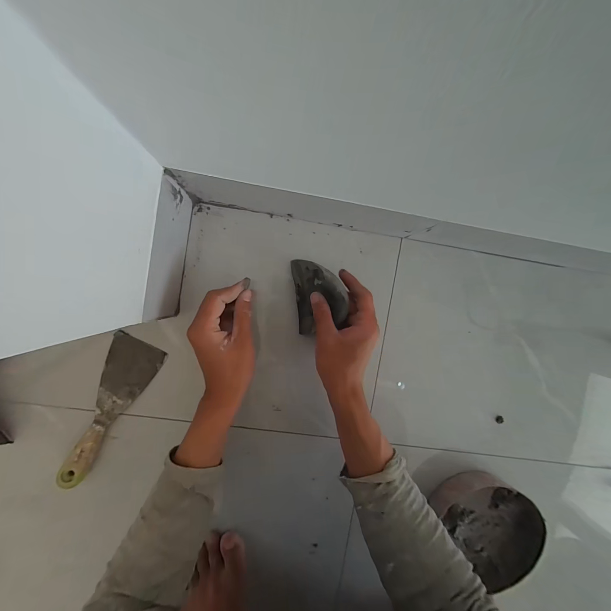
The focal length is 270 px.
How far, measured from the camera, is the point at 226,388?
0.299 m

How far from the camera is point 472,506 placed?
0.437 m

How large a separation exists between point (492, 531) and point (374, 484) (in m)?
0.302

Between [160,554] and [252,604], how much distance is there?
23.6 centimetres

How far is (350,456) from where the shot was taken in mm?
314

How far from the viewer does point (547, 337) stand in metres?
0.662

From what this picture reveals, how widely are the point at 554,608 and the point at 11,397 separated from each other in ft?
4.717

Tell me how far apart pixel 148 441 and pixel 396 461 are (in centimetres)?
40.4

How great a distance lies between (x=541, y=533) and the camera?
400 millimetres

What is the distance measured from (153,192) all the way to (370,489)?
1.245 ft

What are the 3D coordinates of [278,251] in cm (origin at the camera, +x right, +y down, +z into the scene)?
(-3.9, -7.7, 37.6)

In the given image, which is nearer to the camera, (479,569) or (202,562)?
(202,562)

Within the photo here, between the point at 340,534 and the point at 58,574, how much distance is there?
415 millimetres

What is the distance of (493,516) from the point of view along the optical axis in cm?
43.0

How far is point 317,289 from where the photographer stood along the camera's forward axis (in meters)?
0.344

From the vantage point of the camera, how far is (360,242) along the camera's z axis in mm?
381

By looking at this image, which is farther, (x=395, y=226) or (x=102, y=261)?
(x=395, y=226)

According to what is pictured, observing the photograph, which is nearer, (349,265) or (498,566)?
(349,265)

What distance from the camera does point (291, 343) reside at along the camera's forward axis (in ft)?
1.277

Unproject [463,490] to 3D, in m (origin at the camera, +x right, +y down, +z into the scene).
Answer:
(0.220, 0.257, 0.383)

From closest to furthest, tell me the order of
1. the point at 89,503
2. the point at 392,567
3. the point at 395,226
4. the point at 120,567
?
the point at 120,567 < the point at 392,567 < the point at 395,226 < the point at 89,503

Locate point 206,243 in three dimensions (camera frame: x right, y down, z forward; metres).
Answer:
(-0.135, -0.086, 0.360)

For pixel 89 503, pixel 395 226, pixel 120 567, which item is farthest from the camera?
pixel 89 503
